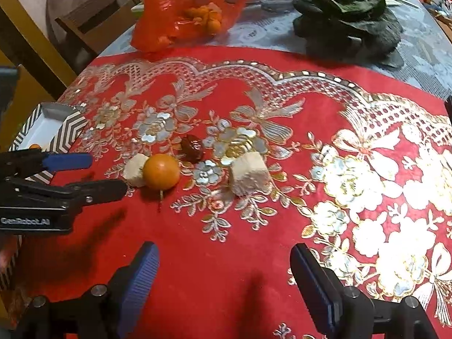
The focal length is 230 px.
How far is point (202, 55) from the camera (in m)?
0.30
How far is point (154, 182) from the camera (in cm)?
18.6
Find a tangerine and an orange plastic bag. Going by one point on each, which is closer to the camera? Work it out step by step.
Tangerine: at (161, 172), depth ≈ 18.3 cm
Orange plastic bag: at (175, 10), depth ≈ 24.0 cm
Comparison: 18.3 < 24.0
Answer: tangerine
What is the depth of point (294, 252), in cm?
11.2
